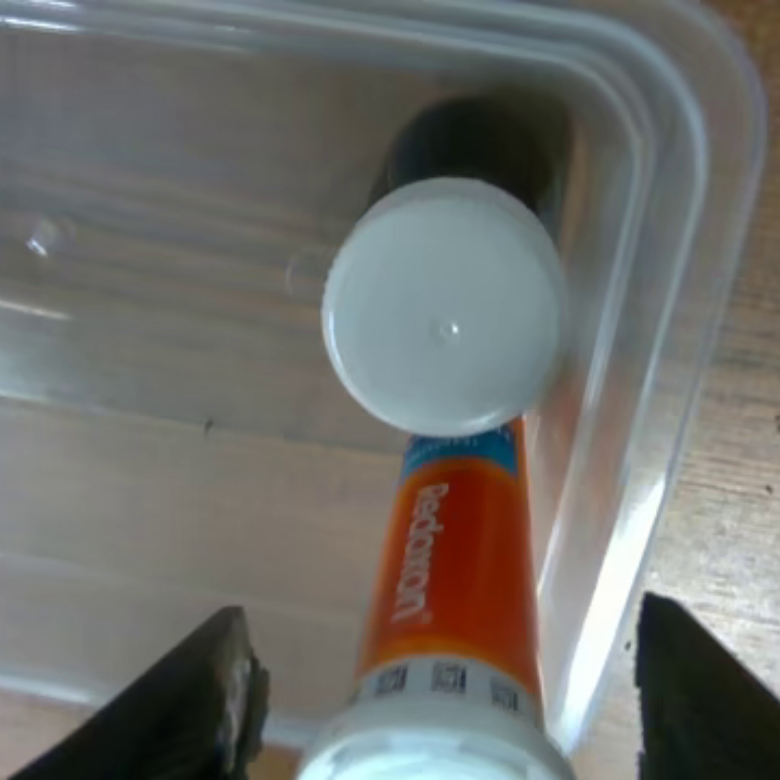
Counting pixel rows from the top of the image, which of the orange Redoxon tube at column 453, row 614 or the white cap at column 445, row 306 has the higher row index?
the orange Redoxon tube

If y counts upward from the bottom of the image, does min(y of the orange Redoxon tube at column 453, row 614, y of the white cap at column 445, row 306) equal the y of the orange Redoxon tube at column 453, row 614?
yes

